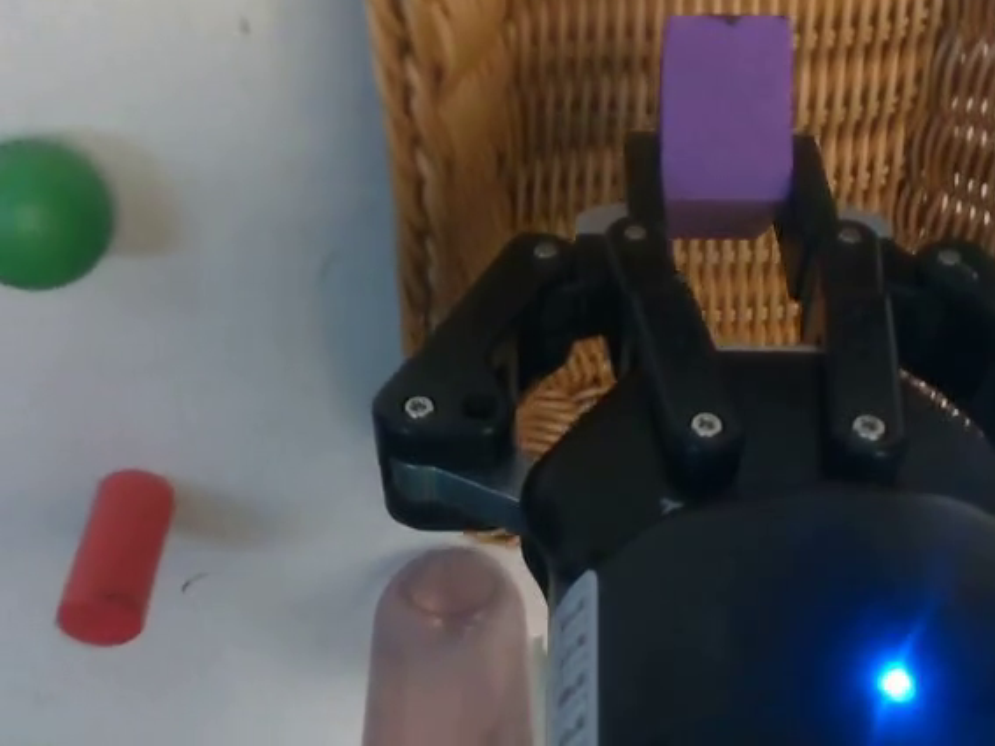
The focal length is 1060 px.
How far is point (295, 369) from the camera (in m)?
0.391
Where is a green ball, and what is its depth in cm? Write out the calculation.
Position in the image: (57, 202)
Endpoints: (57, 143), (57, 286)
Size in pixels = 286 - 143 = 143 px
Physical size ≈ 4.2 cm
Depth = focal length × physical size / size in pixels = 1060 × 4.2 / 143 = 31.1 cm
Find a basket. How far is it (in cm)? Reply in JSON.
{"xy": [960, 27], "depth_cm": 32.2}
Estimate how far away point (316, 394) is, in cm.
40.0
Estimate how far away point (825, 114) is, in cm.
33.8
